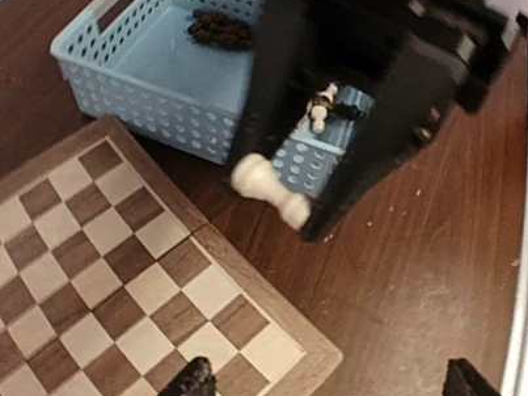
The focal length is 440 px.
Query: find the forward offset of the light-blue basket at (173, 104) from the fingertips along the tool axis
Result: 9.9 inches
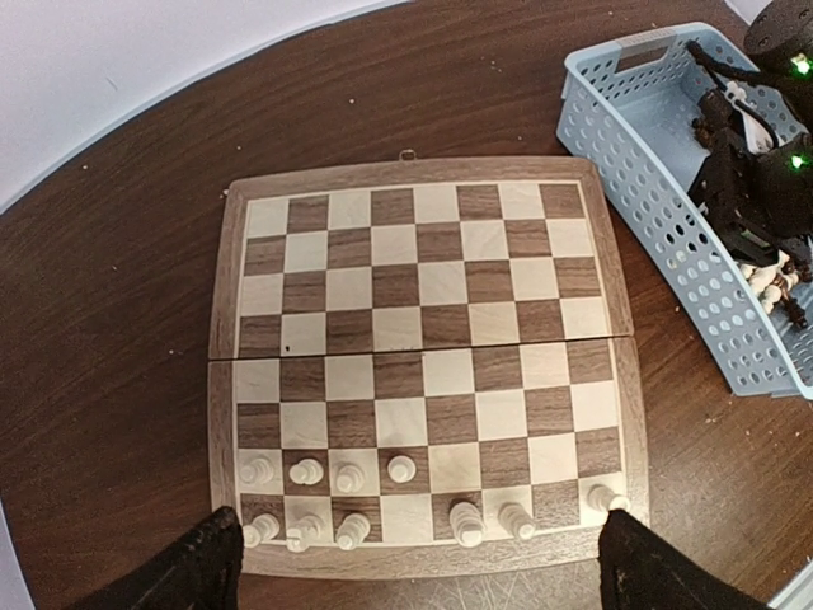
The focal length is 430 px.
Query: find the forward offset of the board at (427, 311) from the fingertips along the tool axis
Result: 7.4 inches
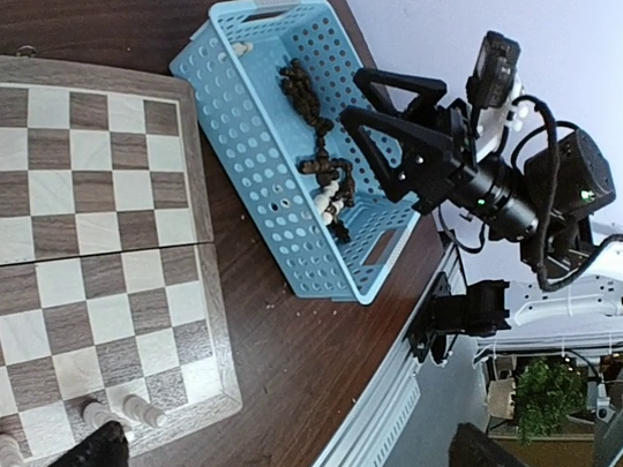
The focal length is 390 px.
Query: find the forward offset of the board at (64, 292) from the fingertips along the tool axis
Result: 4.8 inches
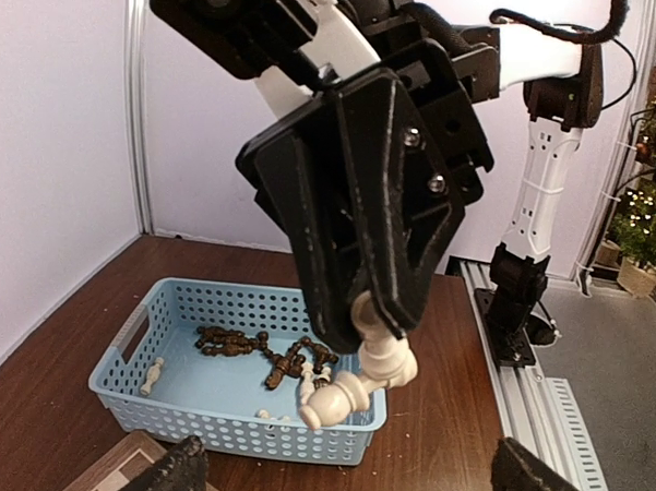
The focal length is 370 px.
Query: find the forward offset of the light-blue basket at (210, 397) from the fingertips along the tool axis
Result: 9.4 inches
